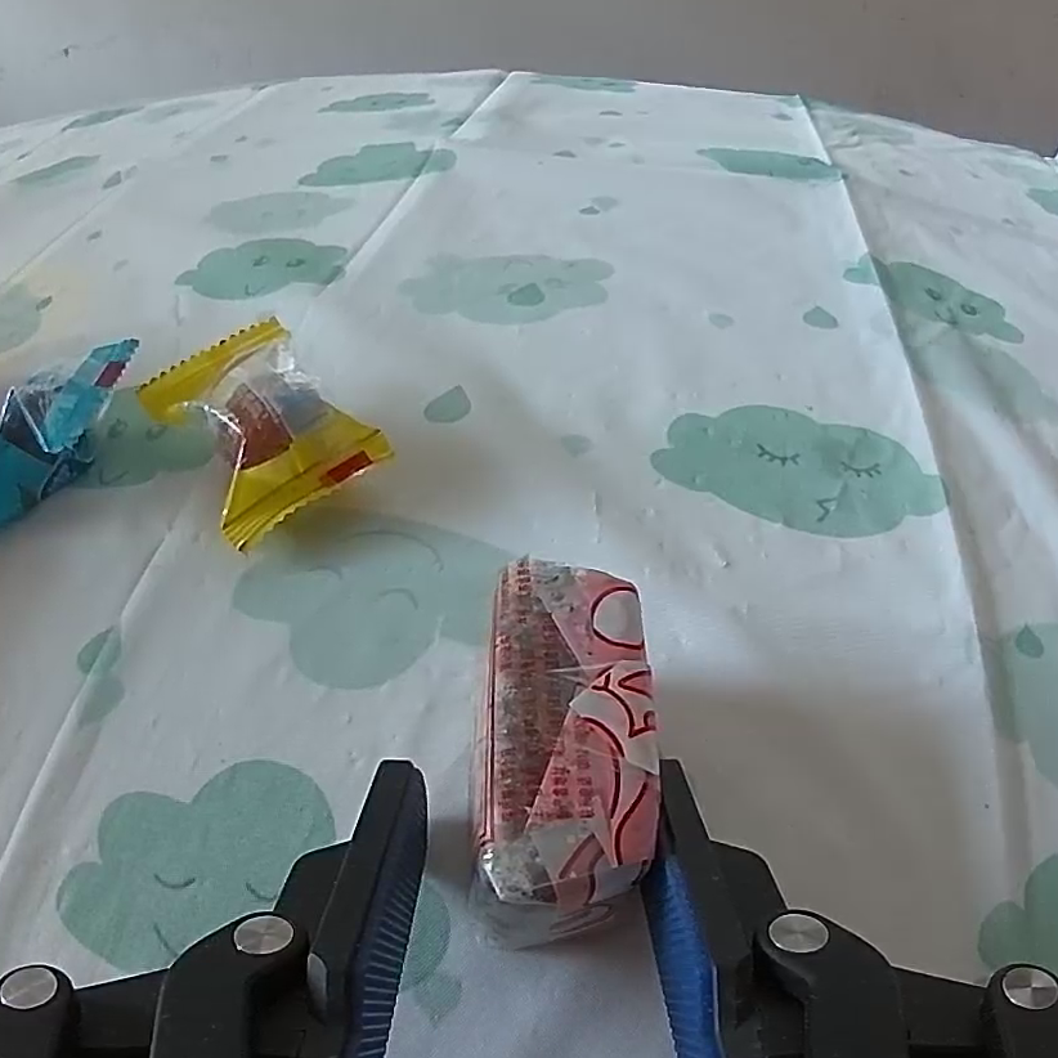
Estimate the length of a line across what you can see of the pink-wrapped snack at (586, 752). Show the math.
Physical size ≈ 2.4 cm
Endpoints: (480, 751), (658, 754)
Apparent size = √((658 − 480)² + (754 − 751)²) = 178 px
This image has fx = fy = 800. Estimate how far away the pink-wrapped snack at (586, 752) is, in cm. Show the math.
Depth = focal length × physical size / apparent size = 800 × 2.4 / 178 = 10.8 cm
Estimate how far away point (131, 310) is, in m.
0.24
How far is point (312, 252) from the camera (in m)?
0.26
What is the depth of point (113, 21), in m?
0.97
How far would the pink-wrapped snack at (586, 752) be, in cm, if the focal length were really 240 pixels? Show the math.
Depth = focal length × physical size / apparent size = 240 × 2.4 / 178 = 3.2 cm
